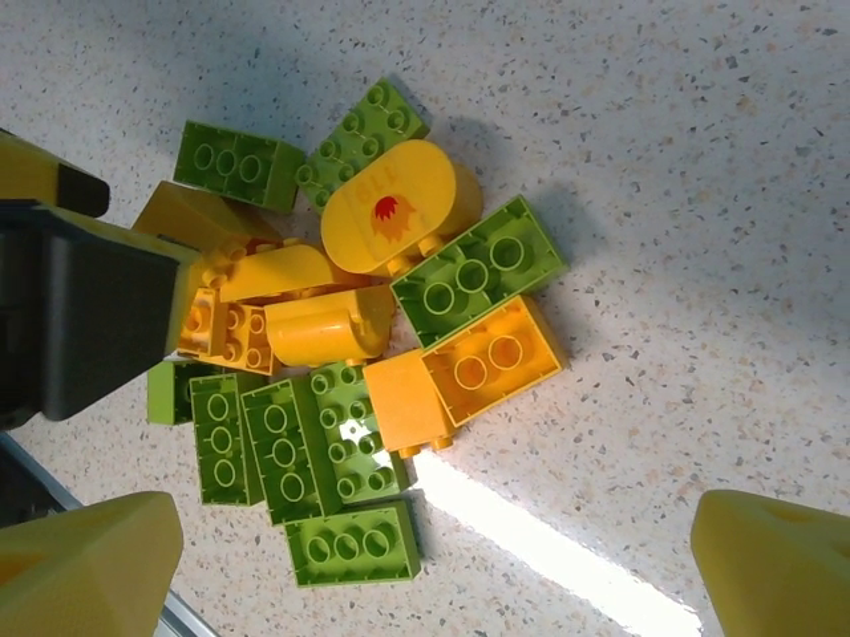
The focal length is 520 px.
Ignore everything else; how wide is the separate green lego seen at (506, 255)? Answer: Approximately 3.0 centimeters.
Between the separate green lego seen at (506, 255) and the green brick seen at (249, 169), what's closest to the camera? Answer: Closer: the separate green lego
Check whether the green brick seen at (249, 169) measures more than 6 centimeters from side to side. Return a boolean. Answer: False
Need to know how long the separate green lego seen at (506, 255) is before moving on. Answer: It's 6.2 centimeters long.
